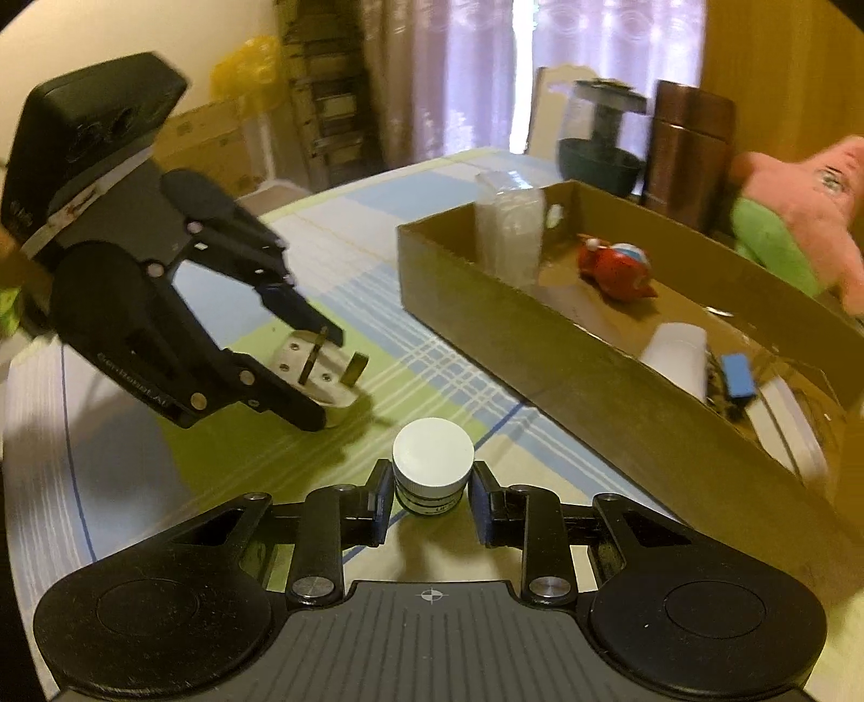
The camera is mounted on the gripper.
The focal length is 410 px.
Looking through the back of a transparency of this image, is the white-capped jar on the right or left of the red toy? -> Right.
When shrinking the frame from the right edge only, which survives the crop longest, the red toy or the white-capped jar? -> The white-capped jar.
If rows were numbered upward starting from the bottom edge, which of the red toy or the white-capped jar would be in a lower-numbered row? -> The white-capped jar.
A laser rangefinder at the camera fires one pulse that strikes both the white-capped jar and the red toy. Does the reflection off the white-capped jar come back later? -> No.
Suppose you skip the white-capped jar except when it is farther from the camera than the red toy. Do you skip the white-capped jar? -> Yes.
